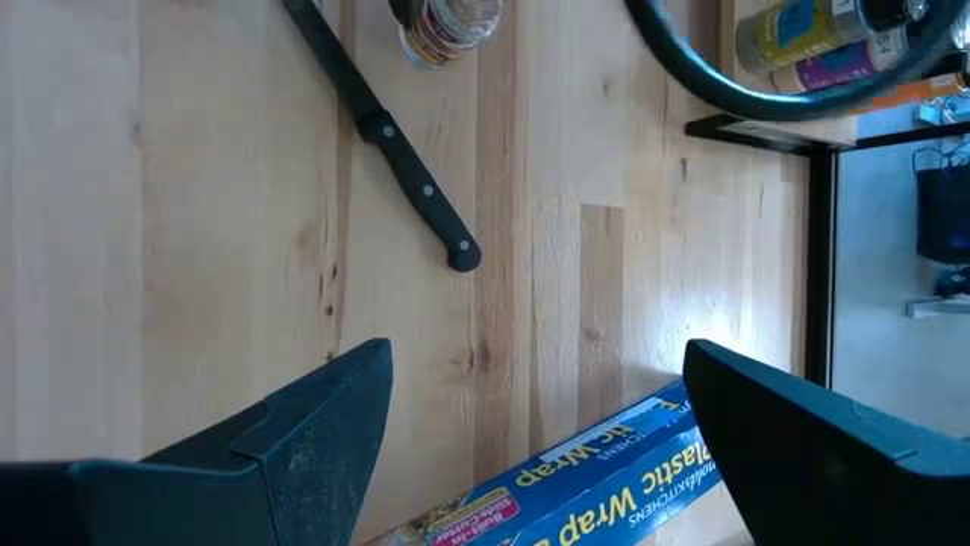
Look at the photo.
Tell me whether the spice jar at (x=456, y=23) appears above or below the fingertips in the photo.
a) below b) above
b
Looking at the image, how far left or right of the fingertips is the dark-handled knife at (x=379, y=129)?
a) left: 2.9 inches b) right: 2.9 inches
a
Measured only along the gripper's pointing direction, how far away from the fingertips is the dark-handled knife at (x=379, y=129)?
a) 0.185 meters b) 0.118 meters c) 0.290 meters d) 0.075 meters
a
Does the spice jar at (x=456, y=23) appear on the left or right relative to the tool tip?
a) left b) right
a
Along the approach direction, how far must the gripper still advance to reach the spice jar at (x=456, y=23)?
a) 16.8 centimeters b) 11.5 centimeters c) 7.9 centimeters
a
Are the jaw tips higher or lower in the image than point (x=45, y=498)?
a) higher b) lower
a
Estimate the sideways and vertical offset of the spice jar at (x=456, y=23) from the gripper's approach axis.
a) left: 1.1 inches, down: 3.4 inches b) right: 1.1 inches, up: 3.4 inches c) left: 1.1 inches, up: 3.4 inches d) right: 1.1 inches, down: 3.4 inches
c
